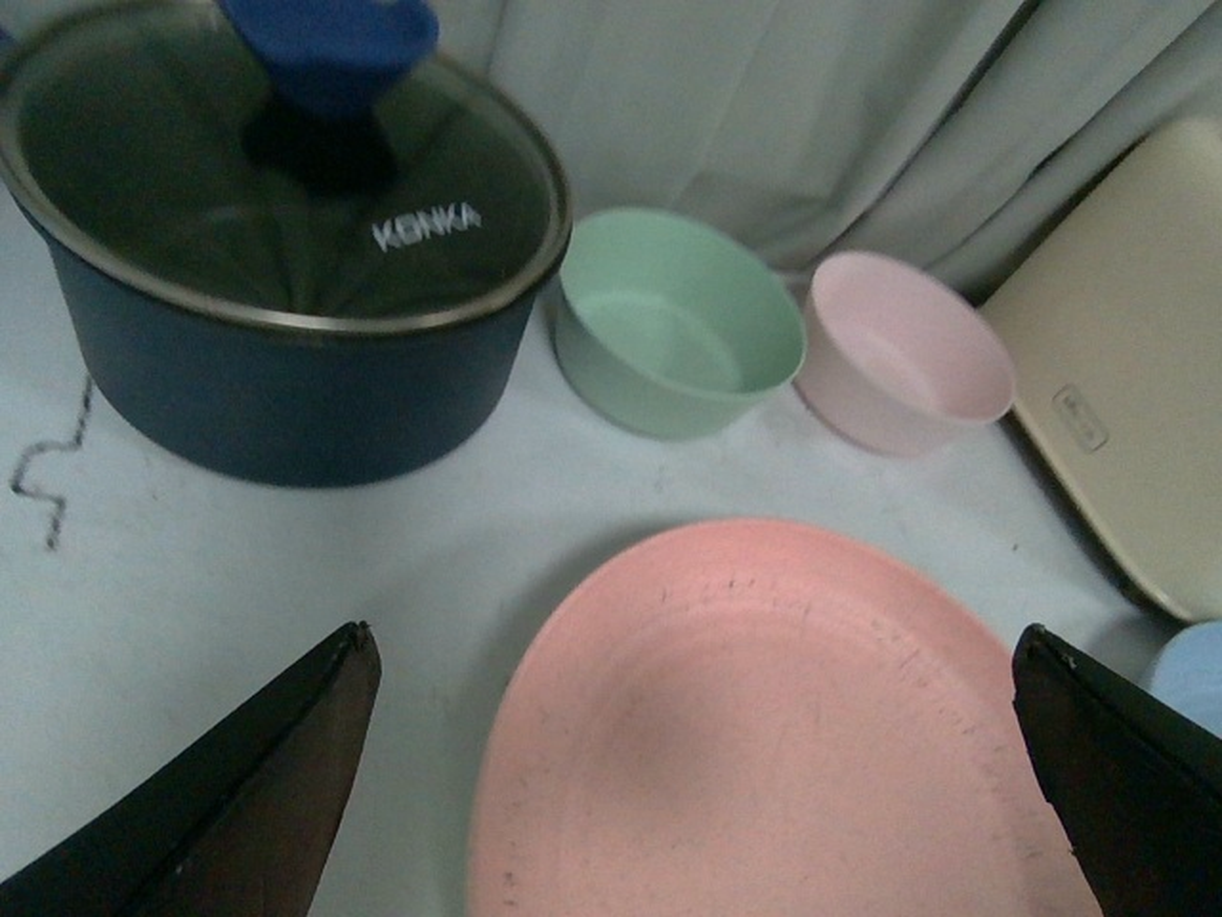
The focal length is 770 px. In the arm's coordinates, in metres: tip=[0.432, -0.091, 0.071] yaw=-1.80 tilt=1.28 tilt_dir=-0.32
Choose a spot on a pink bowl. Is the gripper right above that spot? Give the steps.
Pink bowl: at (905, 371)
Going straight down, the gripper lands at: (465, 883)
Offset right in the picture ≈ 0.221 m
Offset up in the picture ≈ 0.294 m
Picture right, in the arm's axes = (cos(yaw), sin(yaw)) = (cos(-1.80), sin(-1.80)) = (-0.227, -0.974)
Picture up, in the arm's axes = (-sin(yaw), cos(yaw)) = (0.974, -0.227)
Move = offset right × picture right + offset up × picture up = 0.221 × (-0.227, -0.974) + 0.294 × (0.974, -0.227) = (0.236, -0.282) m
Target = tip + move = (0.432, -0.091) + (0.236, -0.282) = (0.668, -0.373) m
Distance to move = √(0.236² + (-0.282)²) = 0.368 m
Lined up (within 0.02 m)? 0.368 ≥ 0.02, so no
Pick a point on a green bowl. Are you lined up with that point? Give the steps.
Green bowl: at (680, 333)
Going straight down, the gripper lands at: (465, 883)
Offset right in the picture ≈ 0.076 m
Offset up in the picture ≈ 0.268 m
Picture right, in the arm's axes = (cos(yaw), sin(yaw)) = (cos(-1.80), sin(-1.80)) = (-0.227, -0.974)
Picture up, in the arm's axes = (-sin(yaw), cos(yaw)) = (0.974, -0.227)
Move = offset right × picture right + offset up × picture up = 0.076 × (-0.227, -0.974) + 0.268 × (0.974, -0.227) = (0.244, -0.135) m
Target = tip + move = (0.432, -0.091) + (0.244, -0.135) = (0.676, -0.226) m
Distance to move = √(0.244² + (-0.135)²) = 0.279 m
Lined up (within 0.02 m)? 0.279 ≥ 0.02, so no
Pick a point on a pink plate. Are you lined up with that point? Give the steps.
Pink plate: at (757, 721)
Going straight down, the gripper lands at: (465, 883)
Offset right in the picture ≈ 0.098 m
Offset up in the picture ≈ 0.064 m
Picture right, in the arm's axes = (cos(yaw), sin(yaw)) = (cos(-1.80), sin(-1.80)) = (-0.227, -0.974)
Picture up, in the arm's axes = (-sin(yaw), cos(yaw)) = (0.974, -0.227)
Move = offset right × picture right + offset up × picture up = 0.098 × (-0.227, -0.974) + 0.064 × (0.974, -0.227) = (0.040, -0.110) m
Target = tip + move = (0.432, -0.091) + (0.040, -0.110) = (0.472, -0.201) m
Distance to move = √(0.040² + (-0.110)²) = 0.117 m
Lined up (within 0.02 m)? 0.117 ≥ 0.02, so no
